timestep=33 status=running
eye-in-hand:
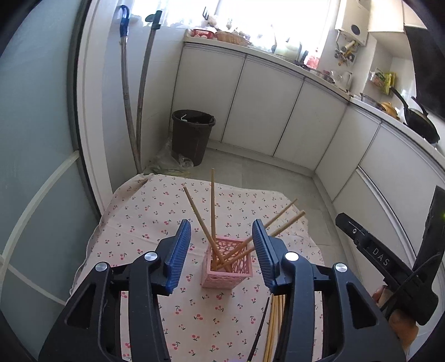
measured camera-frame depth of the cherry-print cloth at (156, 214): 42 cm
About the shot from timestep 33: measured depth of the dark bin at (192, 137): 91 cm
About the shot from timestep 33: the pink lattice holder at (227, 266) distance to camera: 29 cm
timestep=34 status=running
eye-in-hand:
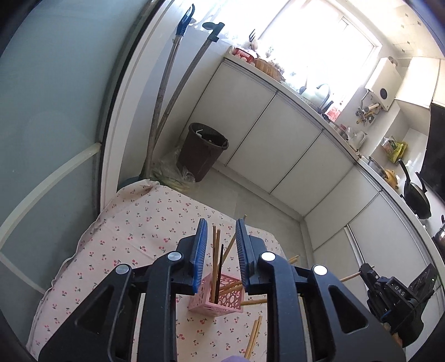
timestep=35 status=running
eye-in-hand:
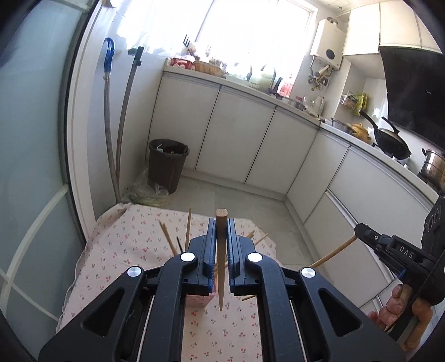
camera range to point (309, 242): 103 cm
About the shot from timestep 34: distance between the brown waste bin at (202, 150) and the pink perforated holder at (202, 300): 77 cm
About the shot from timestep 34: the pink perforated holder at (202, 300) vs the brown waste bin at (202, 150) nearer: The pink perforated holder
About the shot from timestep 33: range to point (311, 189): 123 cm
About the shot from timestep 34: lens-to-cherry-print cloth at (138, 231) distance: 37 cm
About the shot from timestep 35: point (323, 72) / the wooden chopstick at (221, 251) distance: 196 cm
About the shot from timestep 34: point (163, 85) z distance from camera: 39 cm
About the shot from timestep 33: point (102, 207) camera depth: 36 cm
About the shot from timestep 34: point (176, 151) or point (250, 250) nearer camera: Point (250, 250)
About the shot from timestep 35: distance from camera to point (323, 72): 128 cm
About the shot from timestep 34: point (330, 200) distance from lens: 113 cm
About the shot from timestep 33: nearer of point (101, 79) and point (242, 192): Point (101, 79)
